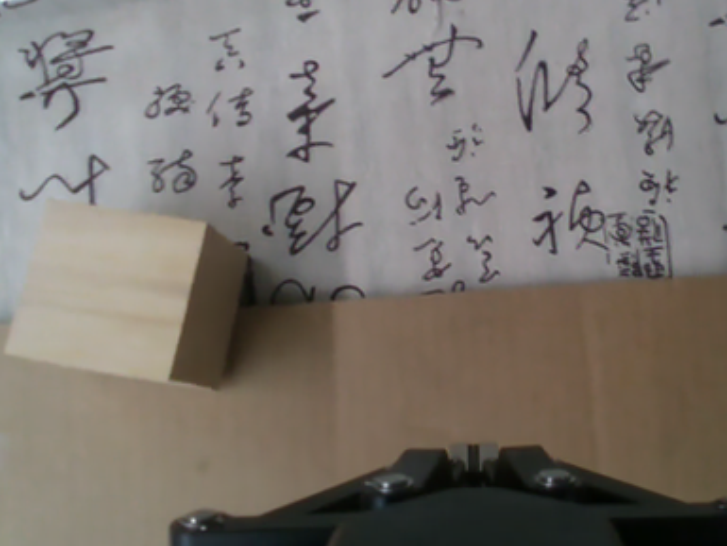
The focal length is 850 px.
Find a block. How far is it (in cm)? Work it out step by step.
Position in the image: (129, 303)
Endpoints: (27, 276), (235, 311)
Size in the image = √((235 - 27)² + (311 - 276)²) = 211 px
Physical size ≈ 7.9 cm
Distance from the camera = focal length × physical size / size in the image = 850 × 7.9 / 211 = 31.8 cm
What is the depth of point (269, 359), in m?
0.366
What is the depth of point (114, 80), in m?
0.377
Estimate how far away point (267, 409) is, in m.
0.364
